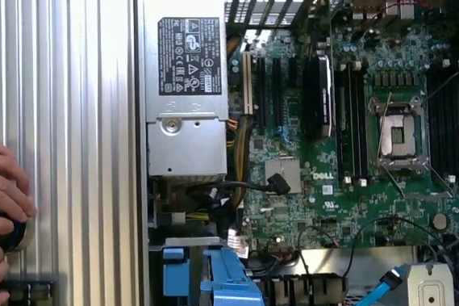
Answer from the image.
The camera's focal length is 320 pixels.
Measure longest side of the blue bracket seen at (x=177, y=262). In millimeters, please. 40 millimeters
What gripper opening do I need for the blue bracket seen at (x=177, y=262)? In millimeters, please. 21 millimeters
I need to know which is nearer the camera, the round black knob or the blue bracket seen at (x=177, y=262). The blue bracket
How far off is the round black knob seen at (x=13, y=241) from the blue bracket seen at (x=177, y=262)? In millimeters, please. 238 millimeters
